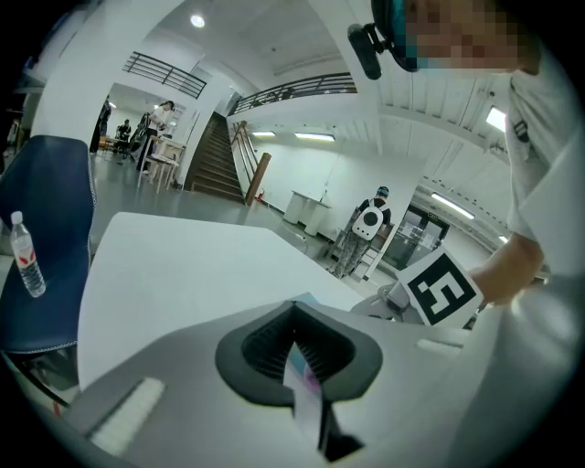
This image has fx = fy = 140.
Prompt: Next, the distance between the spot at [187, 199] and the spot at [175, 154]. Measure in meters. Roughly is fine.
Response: 1.10 m

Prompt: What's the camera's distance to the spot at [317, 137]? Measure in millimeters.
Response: 2918 mm

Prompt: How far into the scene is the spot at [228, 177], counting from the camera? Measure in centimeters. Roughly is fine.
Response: 300 cm

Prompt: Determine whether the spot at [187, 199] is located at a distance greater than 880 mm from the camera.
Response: yes

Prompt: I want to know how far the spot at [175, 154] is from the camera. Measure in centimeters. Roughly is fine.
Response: 182 cm

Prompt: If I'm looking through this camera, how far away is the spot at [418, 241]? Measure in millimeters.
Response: 3913 mm

